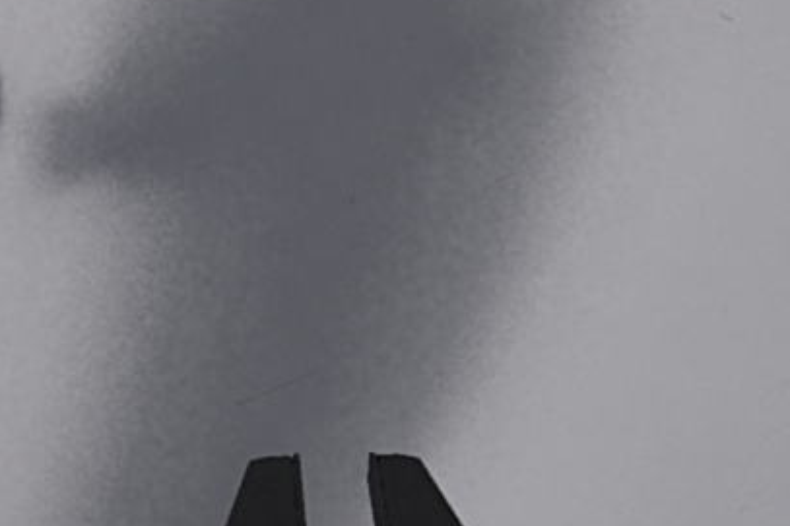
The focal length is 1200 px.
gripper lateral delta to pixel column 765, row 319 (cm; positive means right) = +14.8
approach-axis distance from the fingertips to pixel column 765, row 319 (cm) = 17.0
